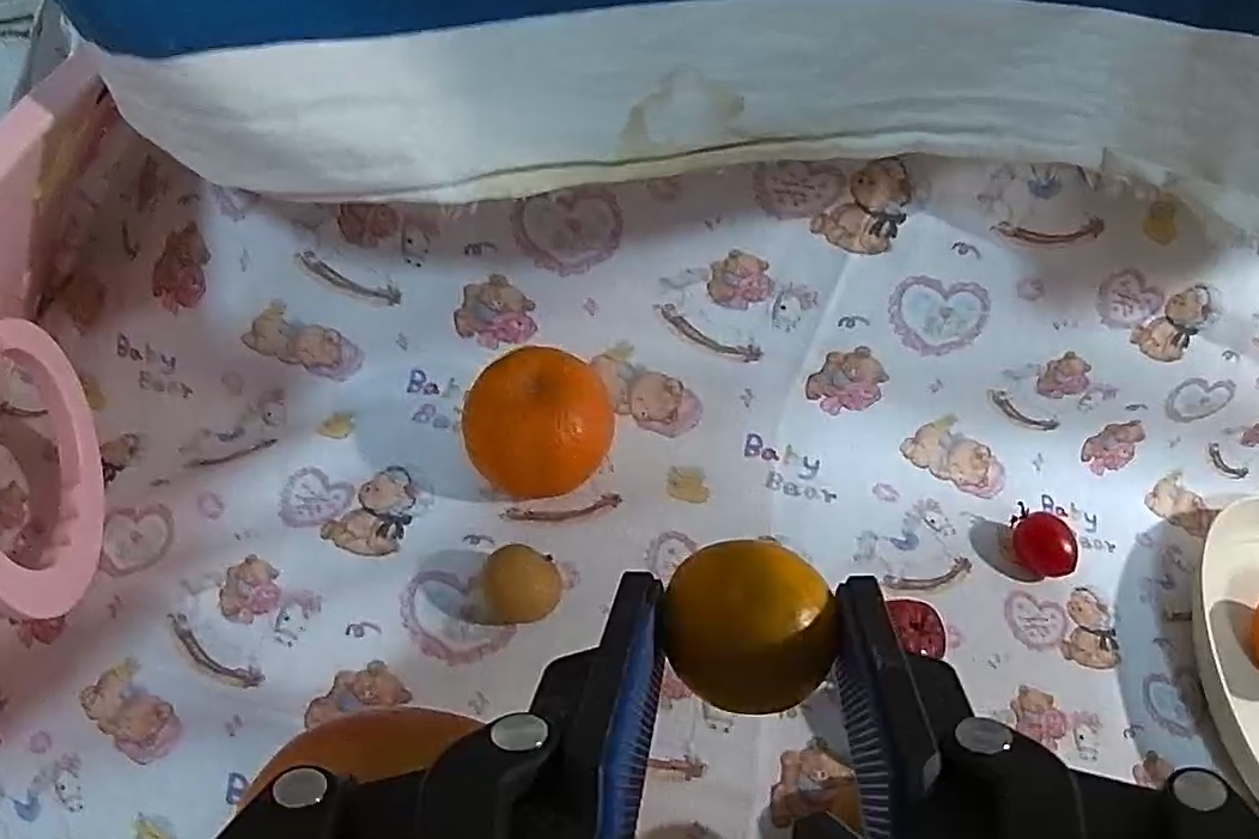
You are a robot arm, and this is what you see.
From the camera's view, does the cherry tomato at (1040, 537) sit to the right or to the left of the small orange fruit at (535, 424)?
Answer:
right
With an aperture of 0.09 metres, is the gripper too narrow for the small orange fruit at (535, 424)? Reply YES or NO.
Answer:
NO
